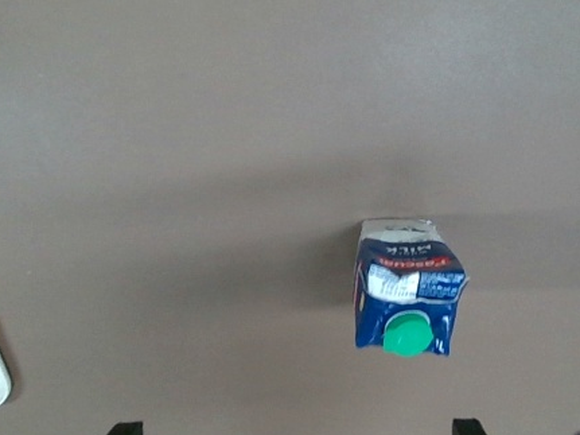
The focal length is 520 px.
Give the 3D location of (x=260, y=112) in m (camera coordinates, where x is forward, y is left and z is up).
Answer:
(0.544, 0.029, 0.107)

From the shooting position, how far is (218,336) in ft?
1.987

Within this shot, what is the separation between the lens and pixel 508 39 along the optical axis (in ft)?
1.602

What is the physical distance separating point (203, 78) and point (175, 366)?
331 mm

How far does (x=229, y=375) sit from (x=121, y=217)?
0.219 m

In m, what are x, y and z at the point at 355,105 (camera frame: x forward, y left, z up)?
(0.526, -0.067, 0.112)

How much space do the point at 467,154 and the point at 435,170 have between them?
3.6cm

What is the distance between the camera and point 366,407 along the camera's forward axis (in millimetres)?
594

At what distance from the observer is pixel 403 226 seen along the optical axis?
1.583ft

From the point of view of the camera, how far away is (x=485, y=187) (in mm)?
520

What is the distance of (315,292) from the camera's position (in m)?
0.575

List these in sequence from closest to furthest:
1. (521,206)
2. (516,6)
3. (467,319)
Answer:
(516,6), (521,206), (467,319)

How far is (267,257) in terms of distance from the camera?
576 mm

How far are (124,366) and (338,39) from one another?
17.62 inches

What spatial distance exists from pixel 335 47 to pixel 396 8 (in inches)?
2.69

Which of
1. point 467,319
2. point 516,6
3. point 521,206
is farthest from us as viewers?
point 467,319

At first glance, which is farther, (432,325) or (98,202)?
(98,202)

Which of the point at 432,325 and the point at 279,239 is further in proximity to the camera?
the point at 279,239

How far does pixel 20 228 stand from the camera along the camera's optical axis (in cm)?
61.8

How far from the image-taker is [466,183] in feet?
1.715

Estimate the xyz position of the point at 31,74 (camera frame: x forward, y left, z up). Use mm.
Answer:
(578, 272, 150)

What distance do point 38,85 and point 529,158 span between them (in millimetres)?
518
